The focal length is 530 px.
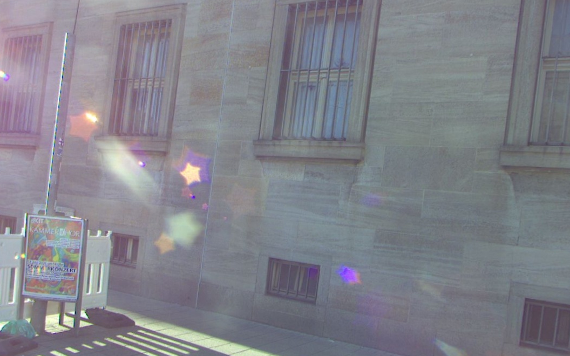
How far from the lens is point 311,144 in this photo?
24.8ft

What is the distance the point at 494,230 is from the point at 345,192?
1.92 m

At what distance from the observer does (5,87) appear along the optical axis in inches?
440

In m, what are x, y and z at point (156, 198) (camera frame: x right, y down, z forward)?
(-2.15, 0.33, 8.80)

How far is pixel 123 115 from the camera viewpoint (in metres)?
9.41

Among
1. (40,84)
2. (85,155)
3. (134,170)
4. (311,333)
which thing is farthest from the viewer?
(40,84)

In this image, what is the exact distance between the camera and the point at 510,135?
6515 millimetres

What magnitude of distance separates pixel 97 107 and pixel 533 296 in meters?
7.62

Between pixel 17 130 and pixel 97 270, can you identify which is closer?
pixel 97 270

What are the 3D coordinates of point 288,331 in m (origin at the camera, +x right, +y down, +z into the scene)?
(0.05, 2.07, 7.32)

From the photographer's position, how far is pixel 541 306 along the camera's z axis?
6.14 meters

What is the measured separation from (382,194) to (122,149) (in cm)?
465

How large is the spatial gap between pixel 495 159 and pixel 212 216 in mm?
4063

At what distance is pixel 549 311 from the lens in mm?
6182

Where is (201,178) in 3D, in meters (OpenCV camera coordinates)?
(-1.34, 0.01, 8.45)

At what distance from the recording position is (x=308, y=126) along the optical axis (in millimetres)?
8096

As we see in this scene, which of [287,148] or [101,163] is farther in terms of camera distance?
[101,163]

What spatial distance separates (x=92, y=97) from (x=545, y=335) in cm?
814

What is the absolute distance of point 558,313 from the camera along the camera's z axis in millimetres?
6166

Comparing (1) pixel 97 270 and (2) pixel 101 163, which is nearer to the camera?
(1) pixel 97 270

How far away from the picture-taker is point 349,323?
7003mm

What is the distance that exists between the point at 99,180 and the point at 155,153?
1402 mm

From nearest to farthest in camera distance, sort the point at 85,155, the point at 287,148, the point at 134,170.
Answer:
the point at 287,148, the point at 134,170, the point at 85,155
